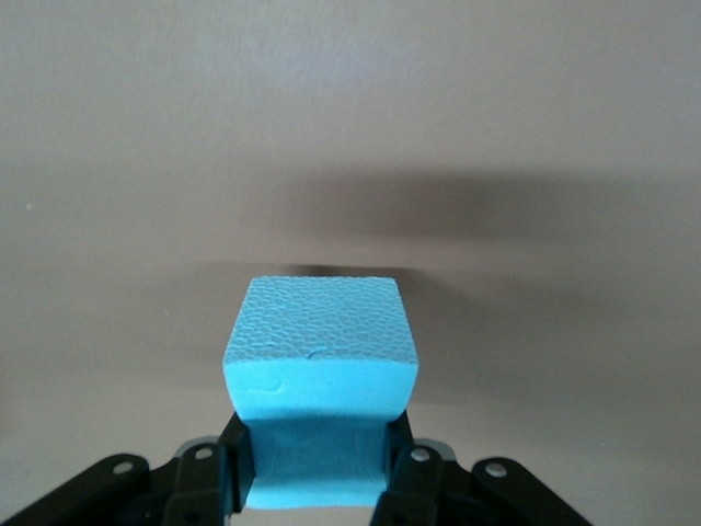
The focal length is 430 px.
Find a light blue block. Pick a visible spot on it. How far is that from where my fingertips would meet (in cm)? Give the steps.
Where the fingertips would meet: pixel (325, 419), depth: about 16.4 cm
Light blue block: pixel (322, 364), depth: about 12.8 cm
Ahead = object depth - fingertip depth = 12.8 - 16.4 = -3.6 cm
Right of the fingertips: about 0.2 cm
Down from the fingertips: about -3.0 cm
Total distance = sqrt(ahead^2 + right^2 + down^2) = sqrt((-3.6)^2 + 0.2^2 + (-3.0)^2) = 4.7 cm
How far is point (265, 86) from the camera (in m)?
0.196
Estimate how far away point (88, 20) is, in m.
0.192
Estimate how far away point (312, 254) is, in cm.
22.3
